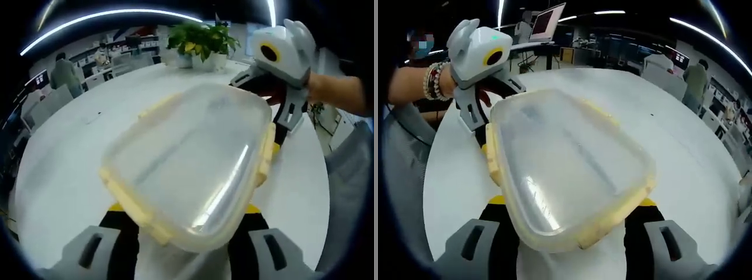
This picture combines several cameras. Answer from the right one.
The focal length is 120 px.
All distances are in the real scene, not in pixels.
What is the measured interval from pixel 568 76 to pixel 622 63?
475.2 cm

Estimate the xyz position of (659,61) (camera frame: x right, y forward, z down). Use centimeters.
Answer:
(146.7, 129.2, -132.3)

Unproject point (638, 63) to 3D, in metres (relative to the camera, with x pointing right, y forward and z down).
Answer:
(2.547, 3.423, -2.962)

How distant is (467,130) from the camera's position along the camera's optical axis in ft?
0.663

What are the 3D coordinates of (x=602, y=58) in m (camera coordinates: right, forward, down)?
(1.313, 4.077, -3.403)

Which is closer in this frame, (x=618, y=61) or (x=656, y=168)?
(x=656, y=168)

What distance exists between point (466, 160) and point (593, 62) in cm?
552.2

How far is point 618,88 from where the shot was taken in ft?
1.407

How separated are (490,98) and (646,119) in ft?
1.496

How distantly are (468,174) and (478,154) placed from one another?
4.1 cm

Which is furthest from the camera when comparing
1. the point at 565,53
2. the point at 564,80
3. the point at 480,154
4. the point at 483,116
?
the point at 565,53

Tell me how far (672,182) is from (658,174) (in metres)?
0.037

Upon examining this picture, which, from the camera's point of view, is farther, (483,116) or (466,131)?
(466,131)

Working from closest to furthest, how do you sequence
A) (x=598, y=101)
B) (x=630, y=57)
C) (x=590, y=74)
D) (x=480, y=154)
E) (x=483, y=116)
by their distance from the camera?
(x=483, y=116) → (x=480, y=154) → (x=598, y=101) → (x=590, y=74) → (x=630, y=57)

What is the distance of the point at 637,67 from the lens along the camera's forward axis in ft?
11.335

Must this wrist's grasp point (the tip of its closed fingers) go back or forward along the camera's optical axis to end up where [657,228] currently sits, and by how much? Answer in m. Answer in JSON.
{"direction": "back", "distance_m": 0.080}

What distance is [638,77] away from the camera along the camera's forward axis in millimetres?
743

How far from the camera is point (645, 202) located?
0.084m

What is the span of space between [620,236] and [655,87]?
0.874 m

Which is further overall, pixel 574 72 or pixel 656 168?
pixel 574 72

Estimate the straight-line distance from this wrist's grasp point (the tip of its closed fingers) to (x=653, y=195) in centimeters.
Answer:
11.6

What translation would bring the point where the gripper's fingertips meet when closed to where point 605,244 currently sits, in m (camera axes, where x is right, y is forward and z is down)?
(0.028, -0.030, 0.059)

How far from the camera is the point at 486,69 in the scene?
0.109 metres

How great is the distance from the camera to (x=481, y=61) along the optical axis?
0.092 metres

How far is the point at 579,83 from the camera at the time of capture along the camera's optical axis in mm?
411

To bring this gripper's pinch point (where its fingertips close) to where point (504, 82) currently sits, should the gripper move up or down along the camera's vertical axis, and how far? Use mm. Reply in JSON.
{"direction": "up", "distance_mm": 147}

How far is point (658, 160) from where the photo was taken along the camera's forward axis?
0.615 feet
